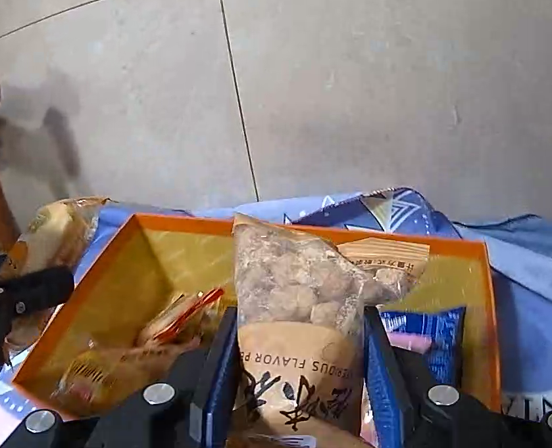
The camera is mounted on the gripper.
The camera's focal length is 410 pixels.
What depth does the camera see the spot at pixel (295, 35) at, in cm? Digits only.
37.2
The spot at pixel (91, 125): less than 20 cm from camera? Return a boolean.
False
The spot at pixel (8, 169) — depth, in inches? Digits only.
24.7
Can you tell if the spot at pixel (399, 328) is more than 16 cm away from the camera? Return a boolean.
True
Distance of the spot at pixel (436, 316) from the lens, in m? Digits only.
0.332
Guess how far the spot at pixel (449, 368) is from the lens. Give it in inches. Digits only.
12.0
